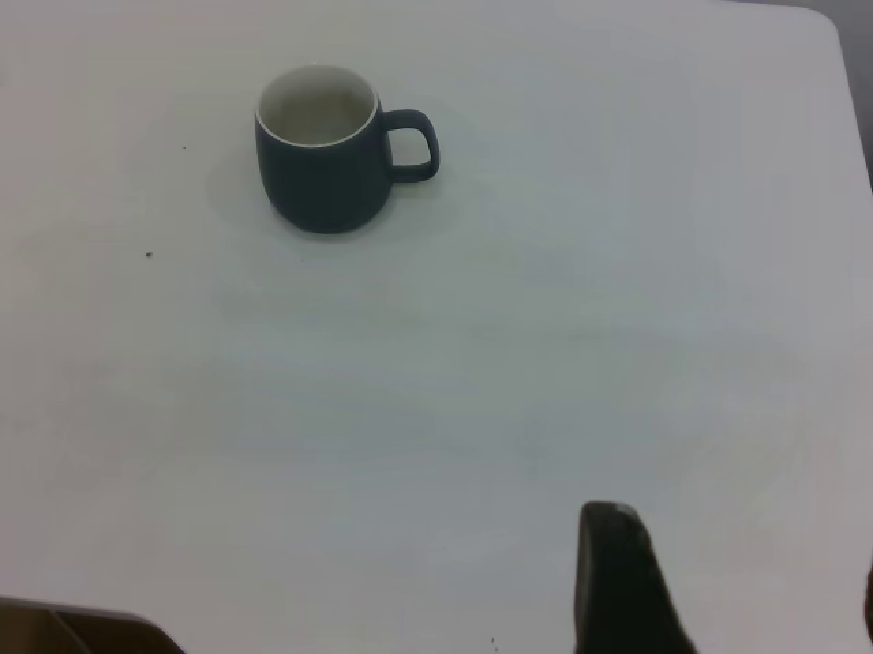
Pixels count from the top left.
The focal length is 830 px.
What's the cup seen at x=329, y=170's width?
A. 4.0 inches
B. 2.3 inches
A
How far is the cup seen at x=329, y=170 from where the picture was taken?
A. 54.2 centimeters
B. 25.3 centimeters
A
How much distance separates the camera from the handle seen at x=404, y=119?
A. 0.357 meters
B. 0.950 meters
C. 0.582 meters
C
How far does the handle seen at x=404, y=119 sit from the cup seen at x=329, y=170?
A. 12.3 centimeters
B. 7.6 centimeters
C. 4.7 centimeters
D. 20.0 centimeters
B
